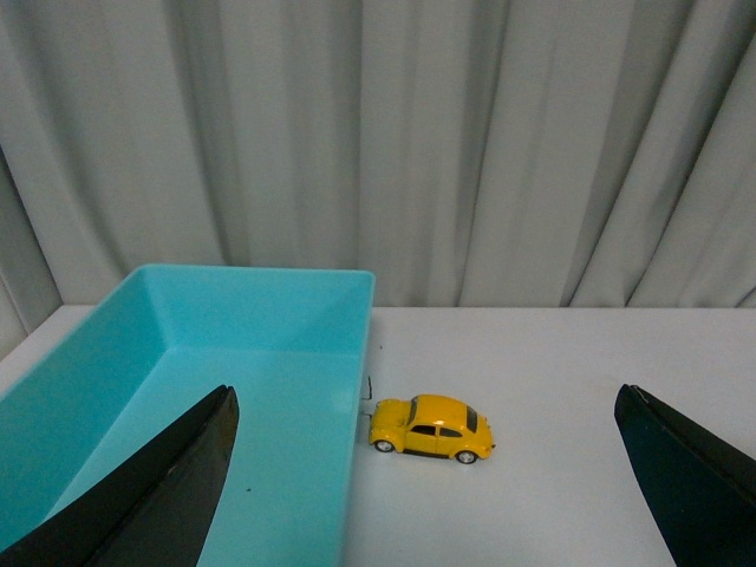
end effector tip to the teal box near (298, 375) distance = 40 cm.
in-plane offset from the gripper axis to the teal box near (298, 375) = Left by 9 cm and down by 25 cm.
